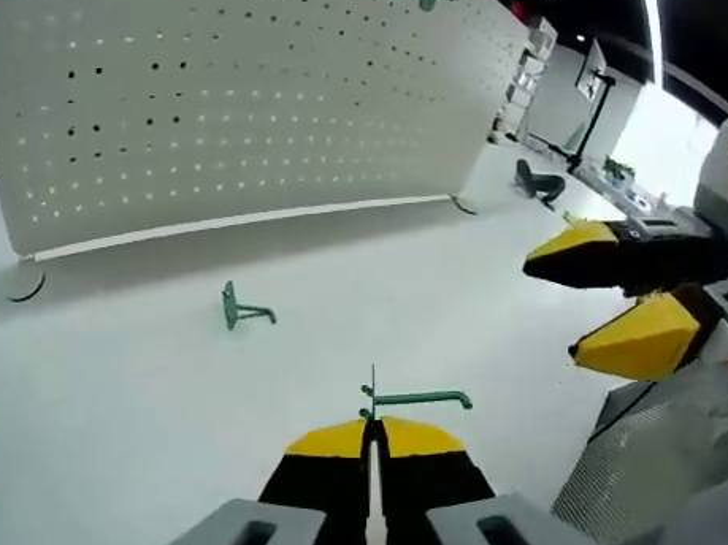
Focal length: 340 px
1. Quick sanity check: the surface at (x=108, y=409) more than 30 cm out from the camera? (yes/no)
no
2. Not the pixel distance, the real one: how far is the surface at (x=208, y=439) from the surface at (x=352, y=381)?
I get 12.0 cm.
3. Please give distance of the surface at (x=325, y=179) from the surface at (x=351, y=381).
approx 25.9 cm
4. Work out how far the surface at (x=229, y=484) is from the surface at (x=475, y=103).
~58.2 cm
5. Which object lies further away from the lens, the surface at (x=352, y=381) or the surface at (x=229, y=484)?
The surface at (x=352, y=381) is the more distant one.
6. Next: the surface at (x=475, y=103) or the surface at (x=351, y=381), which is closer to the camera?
It looks like the surface at (x=351, y=381) is nearer.
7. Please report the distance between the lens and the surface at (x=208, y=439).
Depth: 18.2 cm.
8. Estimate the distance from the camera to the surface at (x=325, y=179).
Somewhere near 41.2 cm.
